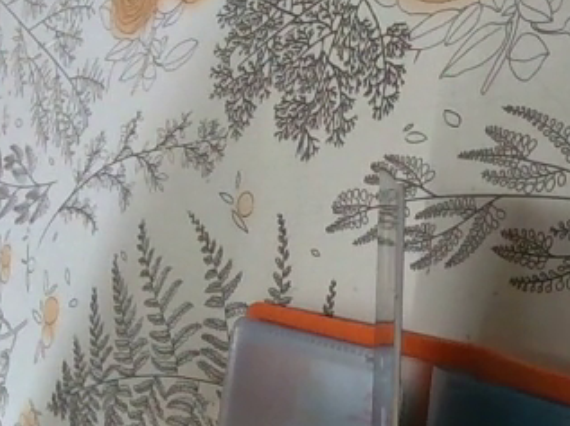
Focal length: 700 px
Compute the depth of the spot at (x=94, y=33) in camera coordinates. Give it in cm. 29.6 cm
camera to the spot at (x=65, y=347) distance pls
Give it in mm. 274 mm
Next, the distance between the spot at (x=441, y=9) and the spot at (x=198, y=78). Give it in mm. 96 mm
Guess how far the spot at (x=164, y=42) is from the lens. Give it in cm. 25.1 cm
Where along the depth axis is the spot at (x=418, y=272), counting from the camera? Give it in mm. 150 mm
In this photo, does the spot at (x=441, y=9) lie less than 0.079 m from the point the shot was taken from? no
